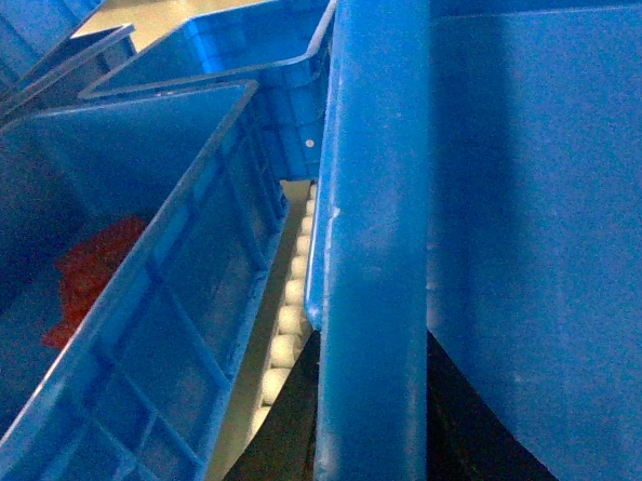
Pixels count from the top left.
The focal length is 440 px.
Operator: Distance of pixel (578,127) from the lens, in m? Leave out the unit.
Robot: 0.224
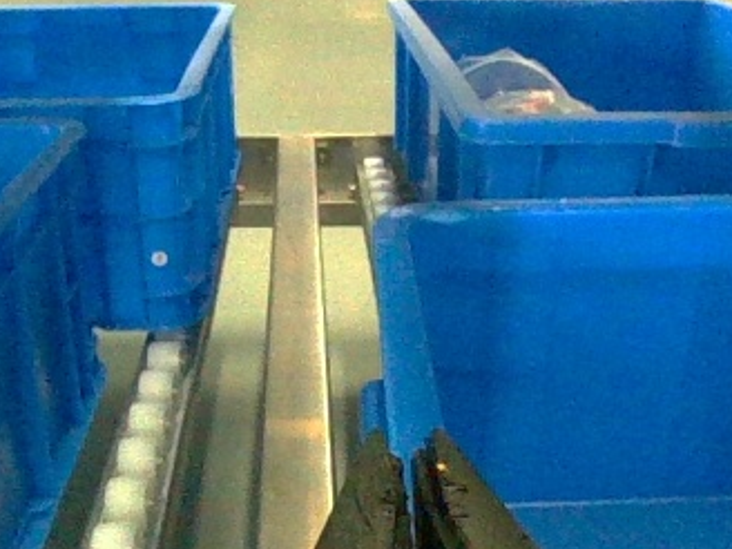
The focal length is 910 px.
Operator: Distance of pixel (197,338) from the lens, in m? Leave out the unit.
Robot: 0.620
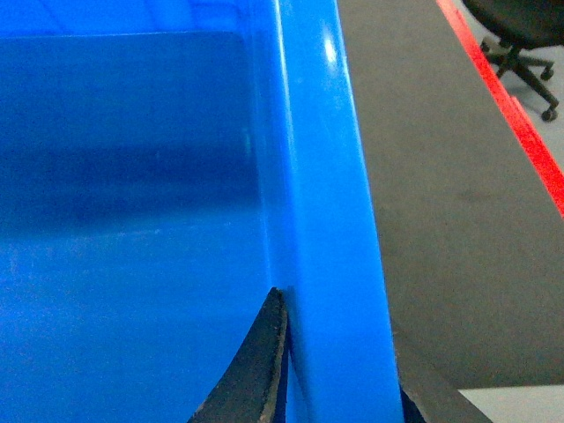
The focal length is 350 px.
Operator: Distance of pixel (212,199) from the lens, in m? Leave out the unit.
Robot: 0.225
